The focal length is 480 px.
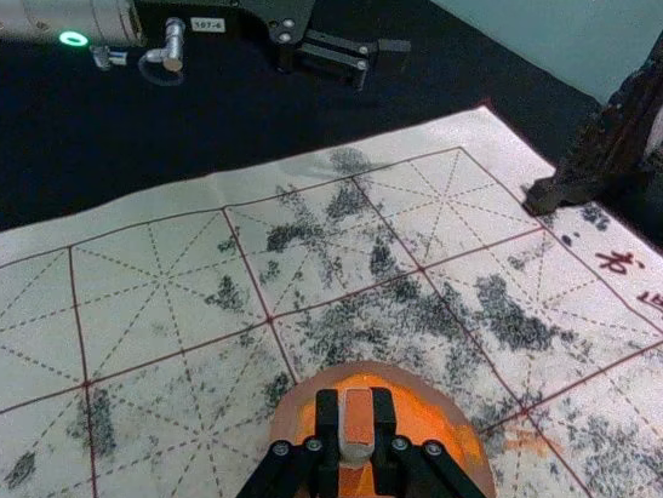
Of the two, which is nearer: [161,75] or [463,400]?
[463,400]

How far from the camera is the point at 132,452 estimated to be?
0.710 feet

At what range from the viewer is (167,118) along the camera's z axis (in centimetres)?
39.8

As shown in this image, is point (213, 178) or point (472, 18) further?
point (472, 18)

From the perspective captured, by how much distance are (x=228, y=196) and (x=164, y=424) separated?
0.533 feet

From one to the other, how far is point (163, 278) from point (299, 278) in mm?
82

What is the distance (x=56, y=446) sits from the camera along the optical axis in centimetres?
21.7

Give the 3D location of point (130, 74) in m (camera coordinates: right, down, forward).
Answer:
(-0.187, -0.162, 0.441)

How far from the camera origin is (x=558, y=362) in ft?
0.824

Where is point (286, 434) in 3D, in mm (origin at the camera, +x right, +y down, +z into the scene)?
(-20, 82, 210)

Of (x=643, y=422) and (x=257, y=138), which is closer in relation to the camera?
(x=643, y=422)

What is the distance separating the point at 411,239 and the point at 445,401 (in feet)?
0.396

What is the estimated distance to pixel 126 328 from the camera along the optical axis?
26.0 centimetres

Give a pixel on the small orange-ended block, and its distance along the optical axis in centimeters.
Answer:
(358, 436), 13.9 centimeters

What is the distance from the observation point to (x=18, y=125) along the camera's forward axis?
38.2cm

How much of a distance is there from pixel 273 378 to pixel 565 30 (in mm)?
421

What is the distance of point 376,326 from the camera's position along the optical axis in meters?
0.266

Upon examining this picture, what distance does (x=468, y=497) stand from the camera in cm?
11.7
